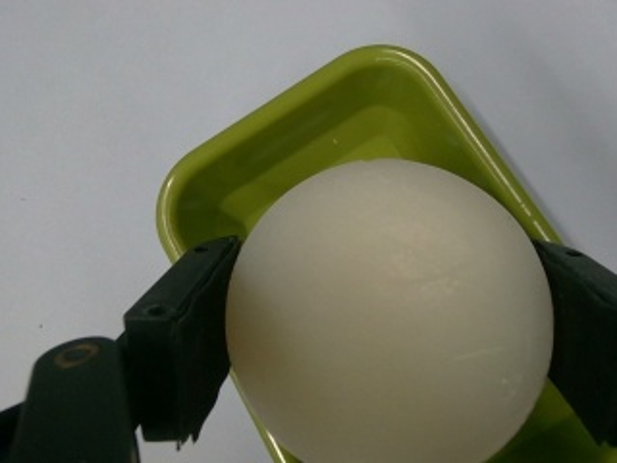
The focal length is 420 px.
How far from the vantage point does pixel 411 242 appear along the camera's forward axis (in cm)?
7.4

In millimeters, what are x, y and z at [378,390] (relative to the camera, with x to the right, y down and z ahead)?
(12, 27, 69)

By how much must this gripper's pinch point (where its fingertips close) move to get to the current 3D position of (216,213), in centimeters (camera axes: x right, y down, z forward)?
(-4.6, -1.4, 2.6)

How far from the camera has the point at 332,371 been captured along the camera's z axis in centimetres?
7.2

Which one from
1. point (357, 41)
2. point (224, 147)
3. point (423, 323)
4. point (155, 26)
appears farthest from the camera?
point (155, 26)

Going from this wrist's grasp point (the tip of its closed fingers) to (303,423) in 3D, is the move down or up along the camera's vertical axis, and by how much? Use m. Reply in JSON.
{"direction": "down", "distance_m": 0.025}

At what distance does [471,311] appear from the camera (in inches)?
2.74

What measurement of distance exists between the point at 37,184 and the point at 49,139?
0.74 inches

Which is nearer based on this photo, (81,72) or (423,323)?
(423,323)

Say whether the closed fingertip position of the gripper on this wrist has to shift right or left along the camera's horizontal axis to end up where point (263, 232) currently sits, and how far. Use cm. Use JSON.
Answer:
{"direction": "left", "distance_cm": 2.6}

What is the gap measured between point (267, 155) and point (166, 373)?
0.079 m

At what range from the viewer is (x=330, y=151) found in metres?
0.140

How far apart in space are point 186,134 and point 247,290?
10.2 cm

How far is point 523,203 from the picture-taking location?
4.09 inches

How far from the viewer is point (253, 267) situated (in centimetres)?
8.2

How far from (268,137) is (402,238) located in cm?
6.5

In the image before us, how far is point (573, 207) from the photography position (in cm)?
13.0

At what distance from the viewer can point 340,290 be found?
0.242ft

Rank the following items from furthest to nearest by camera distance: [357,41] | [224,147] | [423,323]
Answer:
[357,41]
[224,147]
[423,323]

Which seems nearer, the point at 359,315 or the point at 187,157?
the point at 359,315

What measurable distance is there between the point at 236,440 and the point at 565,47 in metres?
0.175

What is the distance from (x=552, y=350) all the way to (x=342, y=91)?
86 millimetres

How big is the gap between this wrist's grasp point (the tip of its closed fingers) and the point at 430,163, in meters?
0.044

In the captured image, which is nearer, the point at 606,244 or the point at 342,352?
the point at 342,352

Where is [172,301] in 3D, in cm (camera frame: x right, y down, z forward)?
(-2.2, 1.2, 7.0)

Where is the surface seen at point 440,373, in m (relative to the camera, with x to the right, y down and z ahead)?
(0.022, 0.024, 0.068)

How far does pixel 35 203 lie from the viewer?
0.174 m
